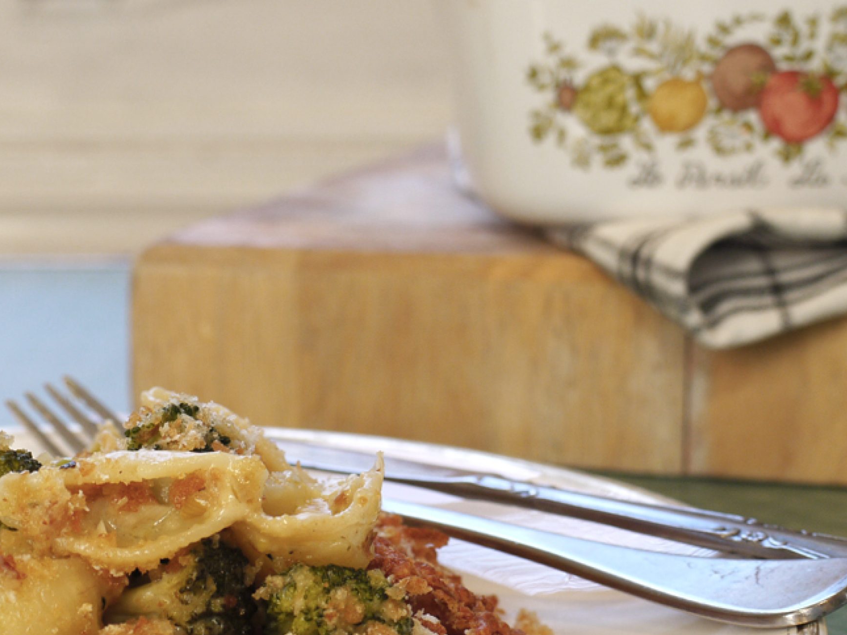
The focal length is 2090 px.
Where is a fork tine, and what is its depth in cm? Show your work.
Pixel: (93, 402)
Edges: (64, 376), (124, 428)
Size in the image = sqrt((124 - 64)^2 + (428 - 376)^2) = 79 px
True size: about 2.0 cm
Distance from the camera = focal length * true size / size in the image = 2090 * 2.0 / 79 = 52.9 cm
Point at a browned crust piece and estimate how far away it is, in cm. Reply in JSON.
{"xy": [463, 618], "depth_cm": 39.4}
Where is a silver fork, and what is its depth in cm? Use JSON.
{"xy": [567, 554], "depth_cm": 42.0}
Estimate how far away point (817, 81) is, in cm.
59.8
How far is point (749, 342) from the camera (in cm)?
61.3
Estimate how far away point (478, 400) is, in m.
0.659
